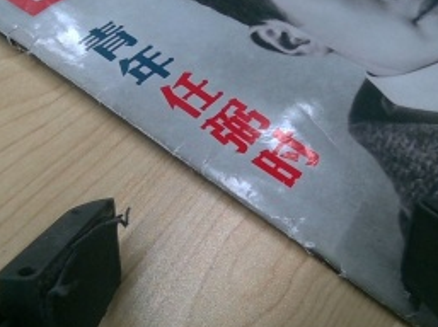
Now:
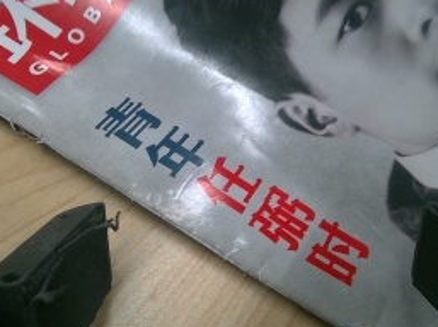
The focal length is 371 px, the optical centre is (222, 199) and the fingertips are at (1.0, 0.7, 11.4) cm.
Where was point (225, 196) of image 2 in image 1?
[184, 103]
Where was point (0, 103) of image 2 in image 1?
[1, 21]
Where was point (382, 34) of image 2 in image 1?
out of view
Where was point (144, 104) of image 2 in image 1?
[124, 27]
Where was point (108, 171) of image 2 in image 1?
[82, 77]
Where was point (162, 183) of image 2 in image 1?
[128, 89]
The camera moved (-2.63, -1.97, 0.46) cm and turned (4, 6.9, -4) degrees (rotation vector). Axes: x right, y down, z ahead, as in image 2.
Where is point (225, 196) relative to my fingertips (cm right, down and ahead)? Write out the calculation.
Match in image 1: (184, 103)
Lens distortion: small
Without the rotation = (184, 103) rotated by (-4, -6.9, 4) degrees = (145, 125)
Shift in x = 145 - 225 = -80 px
Pixels from centre = 145 - 222 = -77 px
Depth = (focal length · move right - pixels from centre · move ahead) / shift = (371 · (-2.63) - (-77) · 0.46) / (-80) = (-975.73 - (-35.42)) / (-80) = -940.31 / (-80) = 11.8 cm
Right of the camera = (x - centre x) · depth / focal length = (225 - 222) · 11.8 / 371 = 0.1 cm
Down from the camera = (y - centre y) · depth / focal length = (196 - 199) · 11.8 / 371 = -0.1 cm
Offset = (right, down, depth) - fingertips = (0.1, -0.1, 11.8) - (1.0, 0.7, 11.4) = (-0.9, -0.8, 0.4) cm
Is that point where the fingertips would close? maybe
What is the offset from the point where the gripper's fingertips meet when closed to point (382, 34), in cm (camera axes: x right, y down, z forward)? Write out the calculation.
Match in image 1: out of view, so can't triangulate
Depth ≈ 14.9 cm
Right of the camera = (x - centre x) · depth / focal length = (382 - 222) · 14.9 / 371 = 6.4 cm
Down from the camera = (y - centre y) · depth / focal length = (34 - 199) · 14.9 / 371 = -6.6 cm
Offset = (right, down, depth) - fingertips = (6.4, -6.6, 14.9) - (1.0, 0.7, 11.4) = (5.4, -7.3, 3.5) cm
Is that point where the fingertips would close? no
